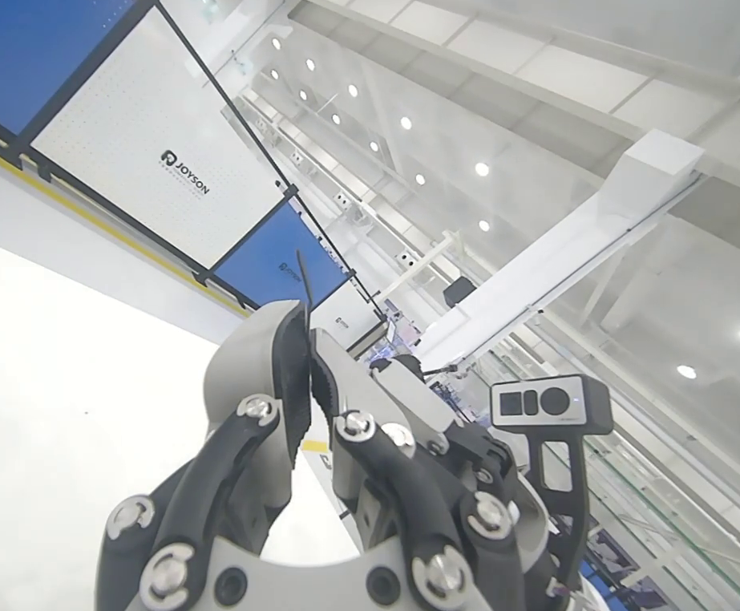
the spot at 146,324 observed depth: 0.50 metres
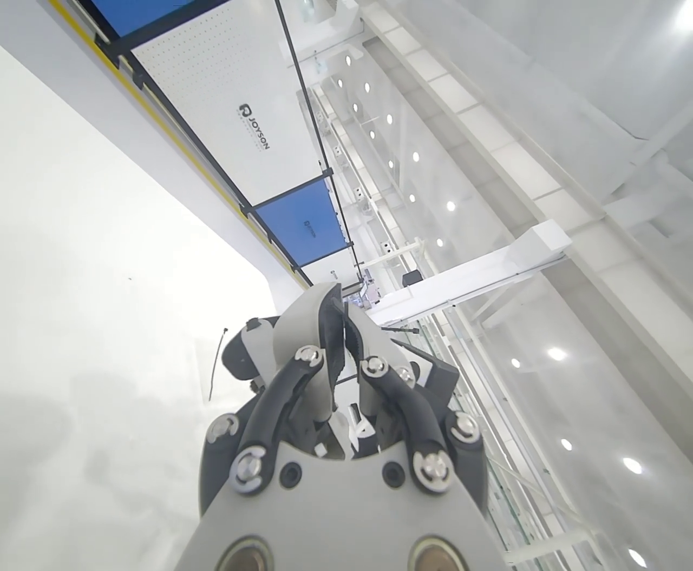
the thin black strip located at 215,367 observed depth: 0.37 metres
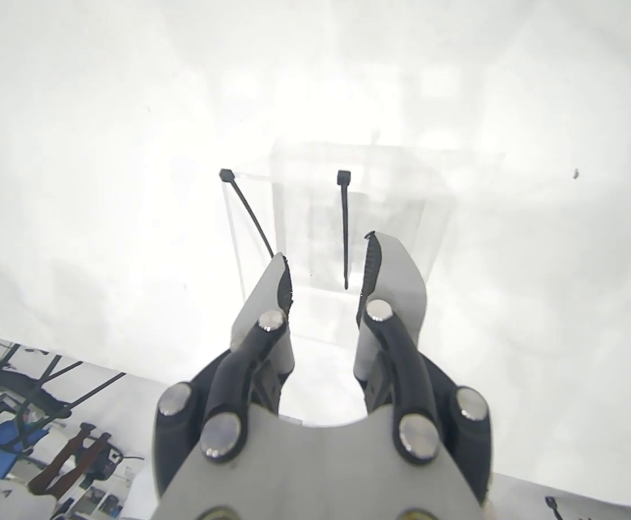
the spot at 187,397 observed depth: 0.07 metres
